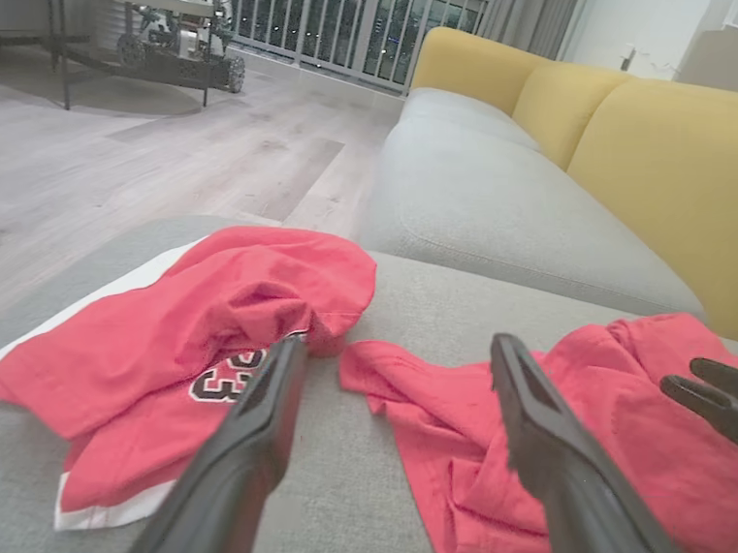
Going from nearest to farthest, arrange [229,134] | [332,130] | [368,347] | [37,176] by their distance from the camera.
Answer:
1. [368,347]
2. [37,176]
3. [229,134]
4. [332,130]

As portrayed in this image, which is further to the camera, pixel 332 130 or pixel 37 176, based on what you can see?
pixel 332 130

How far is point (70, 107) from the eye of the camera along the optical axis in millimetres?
1891

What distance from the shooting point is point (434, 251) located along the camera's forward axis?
68.1 centimetres

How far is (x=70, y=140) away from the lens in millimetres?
1610

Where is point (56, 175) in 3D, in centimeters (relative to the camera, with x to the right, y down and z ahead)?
(-86.0, -27.8, 135.4)

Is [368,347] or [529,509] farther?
[368,347]

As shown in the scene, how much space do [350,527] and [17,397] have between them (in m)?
0.161

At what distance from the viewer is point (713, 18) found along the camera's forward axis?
64.41 inches

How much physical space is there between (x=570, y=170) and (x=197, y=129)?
4.980ft

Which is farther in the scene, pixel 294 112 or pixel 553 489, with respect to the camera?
pixel 294 112

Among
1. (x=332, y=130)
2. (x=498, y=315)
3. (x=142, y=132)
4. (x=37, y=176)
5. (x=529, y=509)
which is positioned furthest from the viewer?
(x=332, y=130)

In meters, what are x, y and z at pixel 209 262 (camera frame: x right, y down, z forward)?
(-0.098, -0.008, 0.300)

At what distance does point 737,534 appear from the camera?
204mm

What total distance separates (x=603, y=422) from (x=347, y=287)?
0.583ft

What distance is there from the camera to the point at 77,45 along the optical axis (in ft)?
9.357

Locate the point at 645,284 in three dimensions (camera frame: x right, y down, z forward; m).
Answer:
(0.435, 0.011, 0.721)

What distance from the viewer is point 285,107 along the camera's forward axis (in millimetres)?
2994

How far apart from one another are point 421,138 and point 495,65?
71.43 inches

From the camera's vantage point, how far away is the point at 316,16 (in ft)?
12.568

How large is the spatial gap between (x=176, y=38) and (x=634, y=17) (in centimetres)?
239.5

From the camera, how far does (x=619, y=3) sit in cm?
249.2

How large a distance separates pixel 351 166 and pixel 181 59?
1.276 meters
